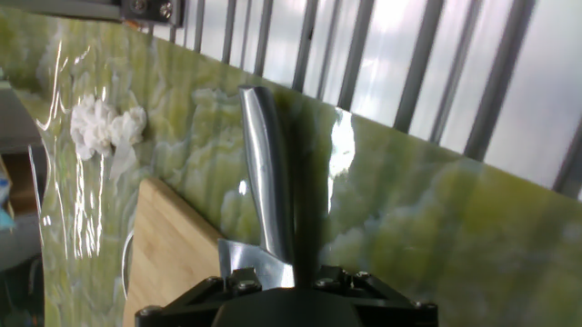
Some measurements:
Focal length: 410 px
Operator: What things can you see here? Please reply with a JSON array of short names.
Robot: ["knife", "wooden board", "crumpled white tissue", "green marbled countertop", "black gripper"]
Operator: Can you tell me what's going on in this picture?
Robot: A black gripper is positioned over a shiny green marbled counter where a metal-handled knife lies beside a wooden board, with a crumpled white tissue nearby.
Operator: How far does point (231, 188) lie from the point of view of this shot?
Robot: Maybe 33.1 cm.
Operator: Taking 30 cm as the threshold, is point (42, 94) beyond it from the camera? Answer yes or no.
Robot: Yes.
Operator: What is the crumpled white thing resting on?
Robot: The green marbled surface
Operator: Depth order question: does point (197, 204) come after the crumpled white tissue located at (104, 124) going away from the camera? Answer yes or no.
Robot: No.
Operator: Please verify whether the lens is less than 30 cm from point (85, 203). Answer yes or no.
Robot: No.
